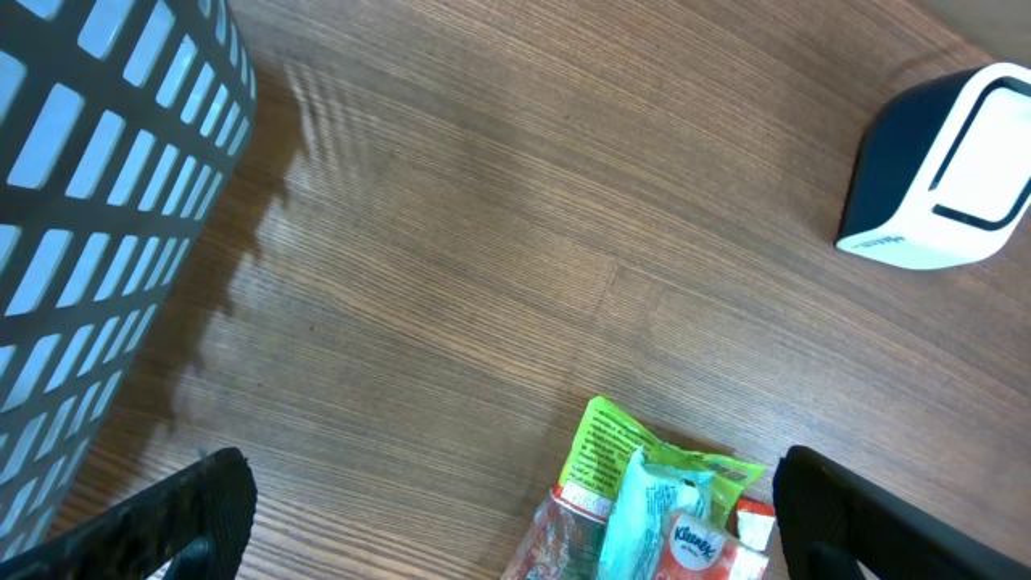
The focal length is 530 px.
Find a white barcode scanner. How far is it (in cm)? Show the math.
Position in the image: (939, 194)
Edge pixels: (921, 268), (970, 71)
Apparent span = sqrt((970 - 921)^2 + (268 - 71)^2) = 203 px
Actual span ≈ 13.4 cm
Distance from the camera = focal length * actual span / apparent span = 530 * 13.4 / 203 = 35.0 cm
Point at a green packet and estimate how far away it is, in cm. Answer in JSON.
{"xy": [609, 434], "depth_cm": 33.7}
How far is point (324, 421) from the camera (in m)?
0.324
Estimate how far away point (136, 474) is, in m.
0.304
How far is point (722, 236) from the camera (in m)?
0.373
